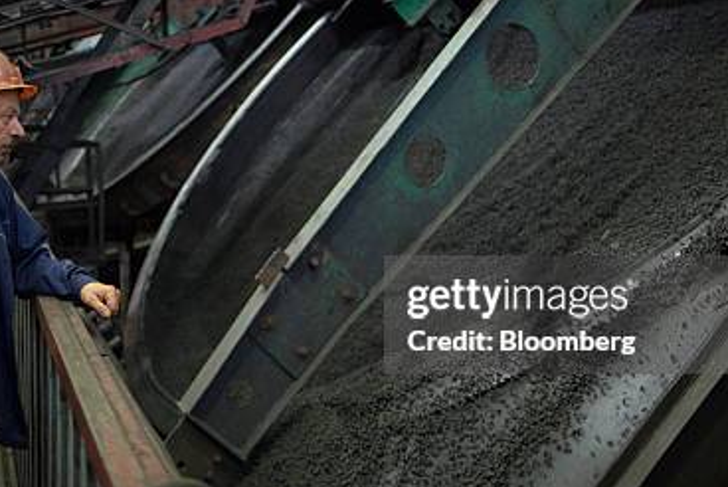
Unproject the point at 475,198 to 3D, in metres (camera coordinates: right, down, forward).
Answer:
(0.49, -0.20, 3.74)

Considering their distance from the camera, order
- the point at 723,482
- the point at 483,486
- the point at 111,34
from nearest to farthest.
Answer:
the point at 723,482, the point at 483,486, the point at 111,34

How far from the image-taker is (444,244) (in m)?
3.64

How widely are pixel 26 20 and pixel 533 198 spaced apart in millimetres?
4037

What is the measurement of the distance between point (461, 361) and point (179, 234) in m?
2.25

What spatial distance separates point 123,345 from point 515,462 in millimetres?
2377

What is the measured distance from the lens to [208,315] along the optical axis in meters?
4.44

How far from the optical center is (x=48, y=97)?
447 inches

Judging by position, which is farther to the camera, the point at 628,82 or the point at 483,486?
the point at 628,82

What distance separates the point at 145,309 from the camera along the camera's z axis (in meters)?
4.51

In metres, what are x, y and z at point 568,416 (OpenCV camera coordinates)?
(0.62, 0.53, 2.67)

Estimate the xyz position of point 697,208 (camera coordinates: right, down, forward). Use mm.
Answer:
(1124, -124, 2932)

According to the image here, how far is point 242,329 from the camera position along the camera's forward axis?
2.80 m

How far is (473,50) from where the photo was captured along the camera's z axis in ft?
9.24

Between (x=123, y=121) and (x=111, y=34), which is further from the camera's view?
(x=123, y=121)

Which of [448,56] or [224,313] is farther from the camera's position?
[224,313]

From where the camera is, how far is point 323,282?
284cm

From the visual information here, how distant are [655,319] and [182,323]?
259 cm

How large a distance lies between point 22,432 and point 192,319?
2.34 m

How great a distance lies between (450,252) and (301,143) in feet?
5.15

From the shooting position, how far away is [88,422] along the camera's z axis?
140 centimetres

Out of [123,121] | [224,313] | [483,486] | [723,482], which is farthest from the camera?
[123,121]

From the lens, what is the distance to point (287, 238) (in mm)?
4414
